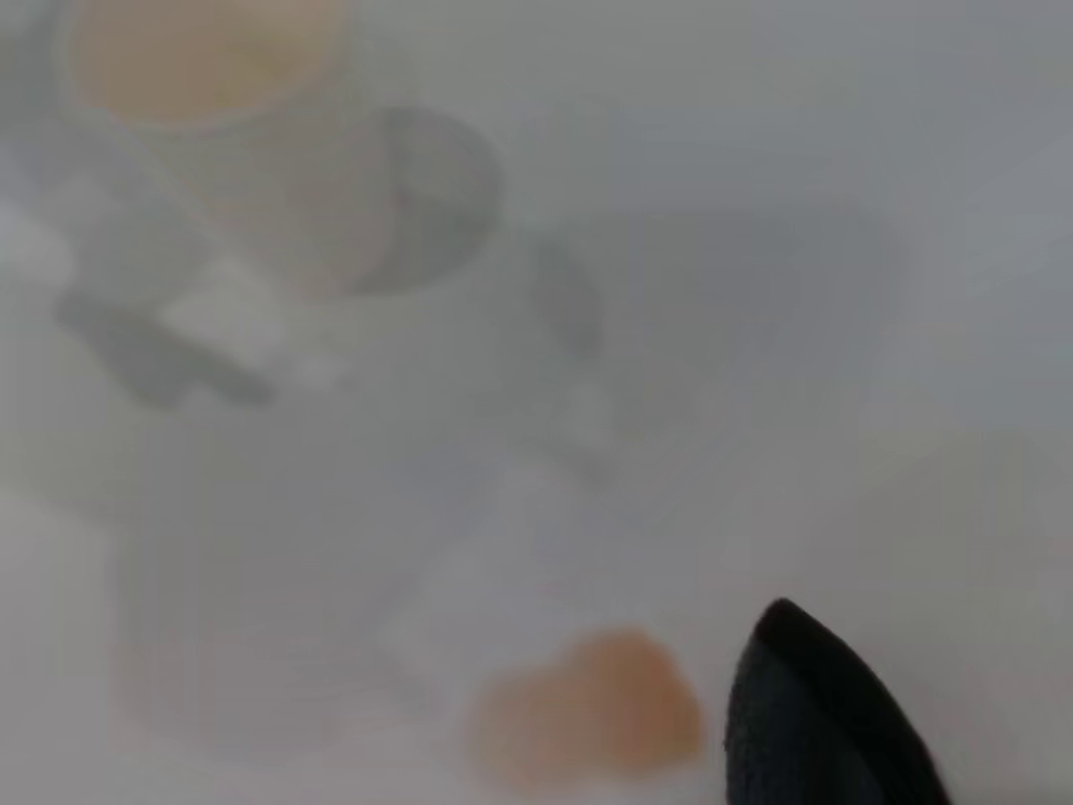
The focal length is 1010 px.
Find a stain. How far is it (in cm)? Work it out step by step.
Location: (587, 713)
Opposite edges: (478, 721), (695, 697)
Size in pixels = √((695 - 478)² + (721 - 697)²) = 218 px
Physical size ≈ 5.2 cm
Depth = focal length · physical size / size in pixels = 1010 · 5.2 / 218 = 24.1 cm
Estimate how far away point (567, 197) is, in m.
0.32
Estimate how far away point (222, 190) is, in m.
0.26
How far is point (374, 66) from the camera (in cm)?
35.7
